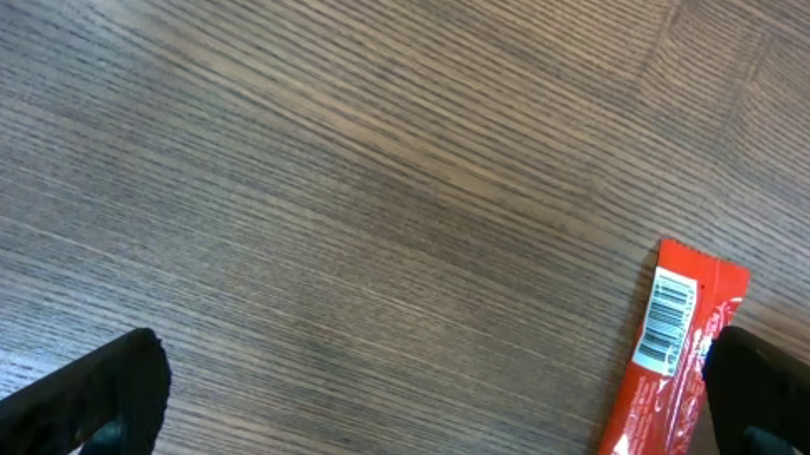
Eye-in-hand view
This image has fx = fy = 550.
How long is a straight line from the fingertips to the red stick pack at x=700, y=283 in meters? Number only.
0.123
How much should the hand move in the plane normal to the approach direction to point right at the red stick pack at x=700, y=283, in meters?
right: 0.088 and down: 0.043
